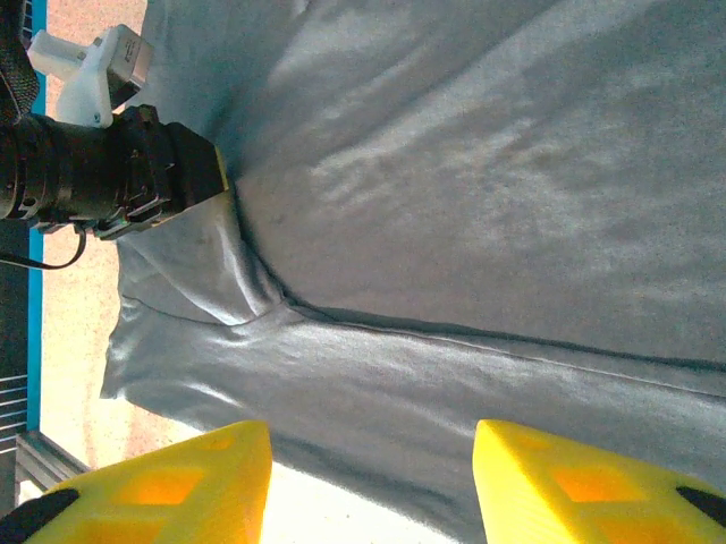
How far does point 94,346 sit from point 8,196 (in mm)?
333

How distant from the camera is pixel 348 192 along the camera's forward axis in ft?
0.989

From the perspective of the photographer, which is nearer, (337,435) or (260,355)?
(337,435)

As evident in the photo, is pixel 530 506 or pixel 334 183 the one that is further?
pixel 334 183

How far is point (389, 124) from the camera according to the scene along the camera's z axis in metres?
0.282

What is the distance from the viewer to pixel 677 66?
196 mm

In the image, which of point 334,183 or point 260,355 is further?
point 260,355

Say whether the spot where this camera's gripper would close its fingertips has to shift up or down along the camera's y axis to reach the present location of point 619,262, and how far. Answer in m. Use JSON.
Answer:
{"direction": "up", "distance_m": 0.041}

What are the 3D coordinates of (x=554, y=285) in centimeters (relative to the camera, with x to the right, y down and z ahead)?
(9.8, 0.4, 22.8)

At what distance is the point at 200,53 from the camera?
0.392m

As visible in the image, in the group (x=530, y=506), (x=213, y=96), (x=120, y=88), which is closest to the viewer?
(x=530, y=506)

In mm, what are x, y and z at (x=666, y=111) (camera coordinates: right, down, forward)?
(137, -75, 199)

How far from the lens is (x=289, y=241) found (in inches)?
13.11

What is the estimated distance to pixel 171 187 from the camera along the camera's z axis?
11.72 inches

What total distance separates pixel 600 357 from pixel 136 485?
0.212 meters

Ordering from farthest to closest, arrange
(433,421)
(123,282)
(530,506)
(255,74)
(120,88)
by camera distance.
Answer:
(123,282) > (255,74) > (120,88) > (433,421) > (530,506)

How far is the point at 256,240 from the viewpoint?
1.159 ft

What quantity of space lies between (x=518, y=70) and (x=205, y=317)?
31.0 cm

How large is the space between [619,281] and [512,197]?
0.224 ft

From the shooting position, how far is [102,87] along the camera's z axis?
0.913 ft

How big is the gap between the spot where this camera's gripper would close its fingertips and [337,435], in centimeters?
23.4

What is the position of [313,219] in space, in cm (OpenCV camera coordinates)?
(-3.7, -4.1, 31.9)

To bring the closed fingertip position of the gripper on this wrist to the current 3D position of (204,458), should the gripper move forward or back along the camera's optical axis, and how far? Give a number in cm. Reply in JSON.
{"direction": "back", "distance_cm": 2.1}

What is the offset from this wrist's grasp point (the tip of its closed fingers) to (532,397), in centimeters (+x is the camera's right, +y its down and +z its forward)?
(8.8, 3.0, 14.3)

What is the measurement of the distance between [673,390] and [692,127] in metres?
0.118

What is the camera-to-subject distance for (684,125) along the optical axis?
0.196 metres

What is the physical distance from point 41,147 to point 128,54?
0.093 meters
